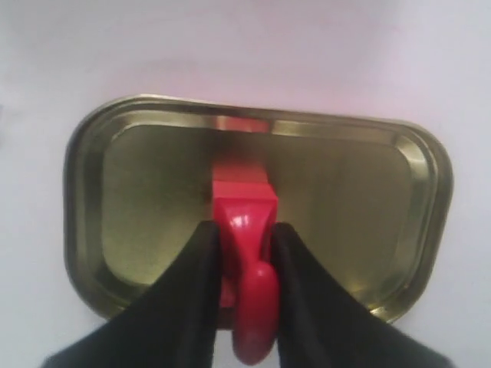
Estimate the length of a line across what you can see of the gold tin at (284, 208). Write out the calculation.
Actual span ~ 14.2 cm
Opposite edges: (65, 204), (447, 211)
Apparent span = sqrt((447 - 65)**2 + (211 - 204)**2) = 382 px
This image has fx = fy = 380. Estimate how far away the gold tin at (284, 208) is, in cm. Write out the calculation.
Distance = focal length * actual span / apparent span = 380 * 14.2 / 382 = 14.1 cm
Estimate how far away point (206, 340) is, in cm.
9.1
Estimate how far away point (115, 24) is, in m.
0.125
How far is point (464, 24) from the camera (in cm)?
13.7
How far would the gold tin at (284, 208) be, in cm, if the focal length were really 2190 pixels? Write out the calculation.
Distance = focal length * actual span / apparent span = 2190 * 14.2 / 382 = 81.4 cm
